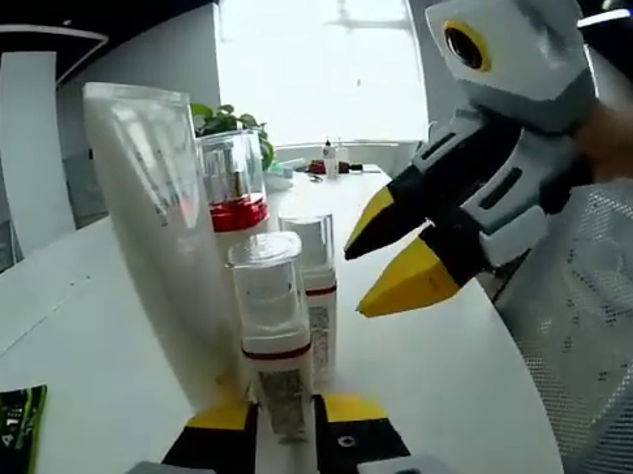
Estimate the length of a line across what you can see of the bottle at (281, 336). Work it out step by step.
Actual span ≈ 2.5 cm
Edges: (241, 341), (309, 334)
Span in the image = √((309 - 241)² + (341 - 334)²) = 68 px
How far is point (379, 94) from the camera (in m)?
1.855
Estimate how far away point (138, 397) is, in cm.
17.8
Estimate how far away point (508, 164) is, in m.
0.083
